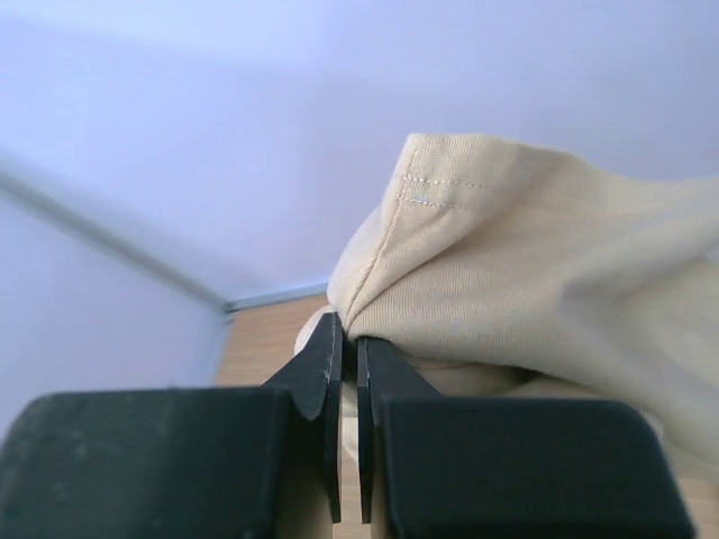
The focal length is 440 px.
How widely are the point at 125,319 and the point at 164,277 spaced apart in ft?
0.418

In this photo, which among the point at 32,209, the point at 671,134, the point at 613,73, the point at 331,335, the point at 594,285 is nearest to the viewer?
the point at 331,335

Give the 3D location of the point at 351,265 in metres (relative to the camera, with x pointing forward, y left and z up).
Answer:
(0.124, 0.003, 0.001)

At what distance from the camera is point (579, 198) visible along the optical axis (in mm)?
142

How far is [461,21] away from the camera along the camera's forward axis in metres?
0.418

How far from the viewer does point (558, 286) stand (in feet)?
0.420

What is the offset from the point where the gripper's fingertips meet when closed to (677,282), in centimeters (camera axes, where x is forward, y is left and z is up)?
(1.4, -12.2, 1.3)

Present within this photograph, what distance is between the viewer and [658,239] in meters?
0.142

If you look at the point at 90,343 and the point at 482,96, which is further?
the point at 90,343

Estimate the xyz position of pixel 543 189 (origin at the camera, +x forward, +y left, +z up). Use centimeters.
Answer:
(13.6, -5.7, 2.5)

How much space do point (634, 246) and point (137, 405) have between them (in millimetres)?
151

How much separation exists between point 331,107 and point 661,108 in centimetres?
36.1

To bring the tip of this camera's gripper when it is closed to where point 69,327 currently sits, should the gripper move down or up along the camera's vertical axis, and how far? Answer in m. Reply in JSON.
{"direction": "down", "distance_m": 0.093}

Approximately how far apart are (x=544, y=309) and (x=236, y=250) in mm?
820

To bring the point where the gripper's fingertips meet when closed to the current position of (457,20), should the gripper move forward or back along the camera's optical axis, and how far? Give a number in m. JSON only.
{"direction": "forward", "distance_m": 0.268}

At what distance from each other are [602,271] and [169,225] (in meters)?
0.837

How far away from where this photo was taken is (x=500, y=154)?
4.78 inches

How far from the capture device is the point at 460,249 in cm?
12.8

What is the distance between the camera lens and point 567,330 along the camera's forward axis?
12.4 cm

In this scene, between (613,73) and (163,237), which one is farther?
(163,237)

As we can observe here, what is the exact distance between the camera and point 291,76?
19.85 inches

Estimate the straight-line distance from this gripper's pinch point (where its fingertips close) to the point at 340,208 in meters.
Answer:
0.567

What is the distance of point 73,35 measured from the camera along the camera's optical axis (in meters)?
0.504

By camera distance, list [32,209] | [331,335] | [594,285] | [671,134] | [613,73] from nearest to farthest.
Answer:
1. [331,335]
2. [594,285]
3. [613,73]
4. [671,134]
5. [32,209]

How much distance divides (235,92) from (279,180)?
15.7 centimetres

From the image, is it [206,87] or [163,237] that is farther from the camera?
[163,237]

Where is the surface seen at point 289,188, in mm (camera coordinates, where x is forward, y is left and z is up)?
(680, 111, 125)
